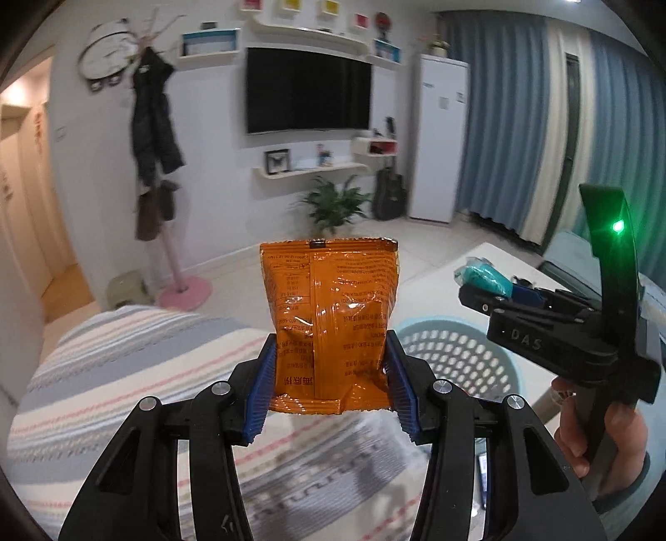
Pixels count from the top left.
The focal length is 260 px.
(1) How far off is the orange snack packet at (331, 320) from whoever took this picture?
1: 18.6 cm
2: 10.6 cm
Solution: 2
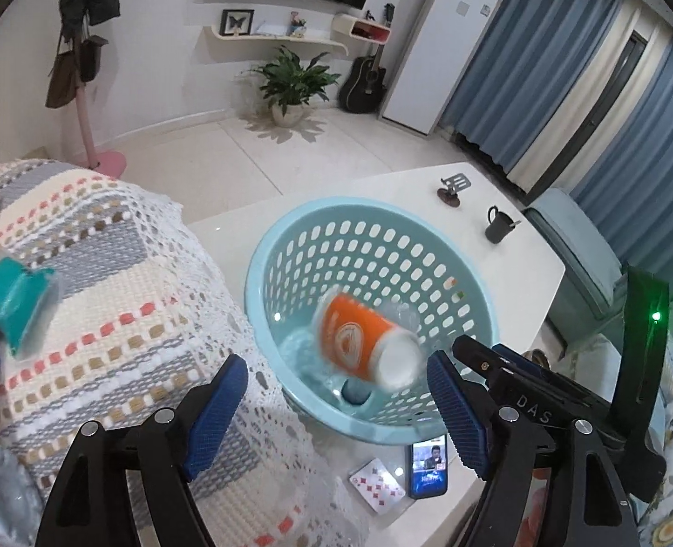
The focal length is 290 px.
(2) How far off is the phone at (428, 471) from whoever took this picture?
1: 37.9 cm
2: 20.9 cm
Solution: 1
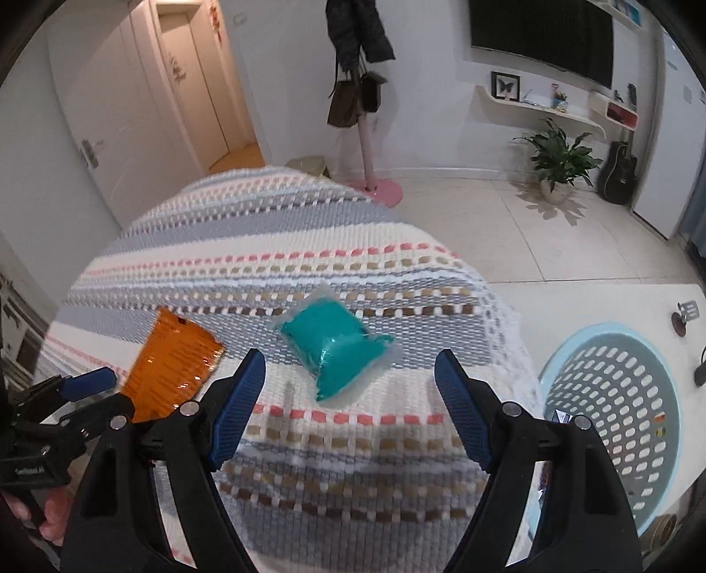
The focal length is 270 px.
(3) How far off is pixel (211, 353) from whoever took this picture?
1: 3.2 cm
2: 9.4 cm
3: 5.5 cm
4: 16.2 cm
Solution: 4
